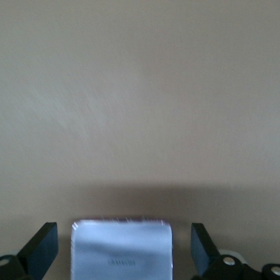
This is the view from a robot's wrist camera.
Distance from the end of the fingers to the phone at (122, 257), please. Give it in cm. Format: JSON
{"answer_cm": 2.0}

